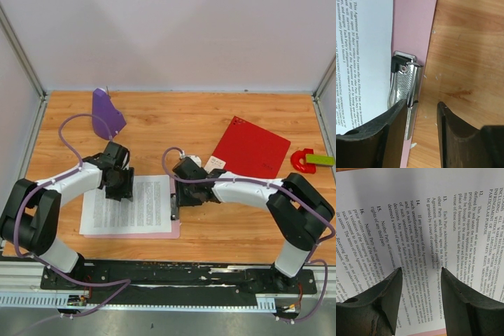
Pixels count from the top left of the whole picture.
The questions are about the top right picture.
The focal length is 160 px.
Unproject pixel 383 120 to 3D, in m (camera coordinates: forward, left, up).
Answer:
(0.096, 0.021, -0.022)

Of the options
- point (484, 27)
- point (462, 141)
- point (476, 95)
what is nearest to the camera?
point (462, 141)

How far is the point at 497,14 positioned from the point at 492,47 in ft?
0.076

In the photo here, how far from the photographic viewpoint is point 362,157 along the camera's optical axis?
0.191 ft

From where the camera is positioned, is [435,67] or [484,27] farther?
[435,67]

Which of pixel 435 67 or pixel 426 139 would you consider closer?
pixel 435 67

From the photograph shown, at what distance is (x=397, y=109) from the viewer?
0.387ft

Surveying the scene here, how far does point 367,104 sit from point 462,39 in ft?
0.402

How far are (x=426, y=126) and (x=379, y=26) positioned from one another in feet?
0.356

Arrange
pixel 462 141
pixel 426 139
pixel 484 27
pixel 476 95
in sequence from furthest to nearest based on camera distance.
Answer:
pixel 426 139
pixel 476 95
pixel 484 27
pixel 462 141

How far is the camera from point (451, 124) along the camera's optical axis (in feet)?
0.280

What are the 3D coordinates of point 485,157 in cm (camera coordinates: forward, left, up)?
(3.4, -1.5, -1.7)

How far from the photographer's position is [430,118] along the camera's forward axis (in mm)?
163

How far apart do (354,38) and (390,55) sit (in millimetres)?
39

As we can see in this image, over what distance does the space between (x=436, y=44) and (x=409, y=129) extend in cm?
9.0

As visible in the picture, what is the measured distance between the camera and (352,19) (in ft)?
0.474

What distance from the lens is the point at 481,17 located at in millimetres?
112

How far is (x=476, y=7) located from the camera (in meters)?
0.111

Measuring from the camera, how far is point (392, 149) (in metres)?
0.096

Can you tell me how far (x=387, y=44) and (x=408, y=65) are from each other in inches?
1.09

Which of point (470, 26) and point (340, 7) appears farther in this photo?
point (340, 7)

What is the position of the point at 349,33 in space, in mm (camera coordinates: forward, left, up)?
(151, 65, 47)

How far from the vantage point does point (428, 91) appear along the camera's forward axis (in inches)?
5.93
